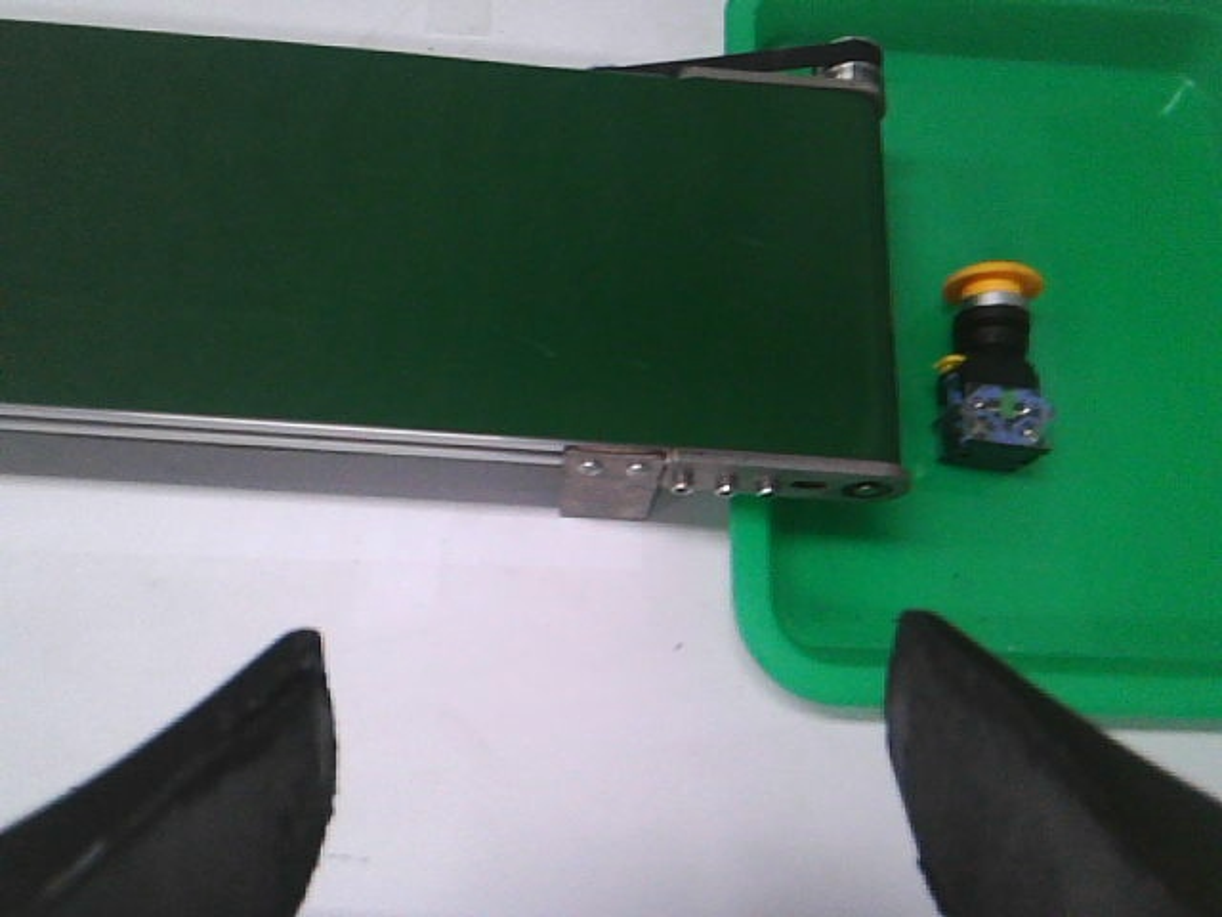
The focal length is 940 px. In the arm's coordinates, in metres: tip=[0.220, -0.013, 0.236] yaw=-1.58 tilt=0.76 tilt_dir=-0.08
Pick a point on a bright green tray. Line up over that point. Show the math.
Bright green tray: pixel (1054, 128)
Spot straight below the gripper: (587, 783)
Error right in the picture ≈ 0.221 m
Error up in the picture ≈ 0.283 m
Picture right, in the arm's axes = (cos(yaw), sin(yaw)) = (cos(-1.58), sin(-1.58)) = (-0.009, -1.000)
Picture up, in the arm's axes = (-sin(yaw), cos(yaw)) = (1.000, -0.009)
Move = error right × picture right + error up × picture up = 0.221 × (-0.009, -1.000) + 0.283 × (1.000, -0.009) = (0.281, -0.224) m
Target = tip + move = (0.220, -0.013) + (0.281, -0.224) = (0.501, -0.237) m
Distance to move = √(0.281² + (-0.224)²) = 0.359 m
Lined up before the move (within 0.02 m)? 0.359 ≥ 0.02, so no
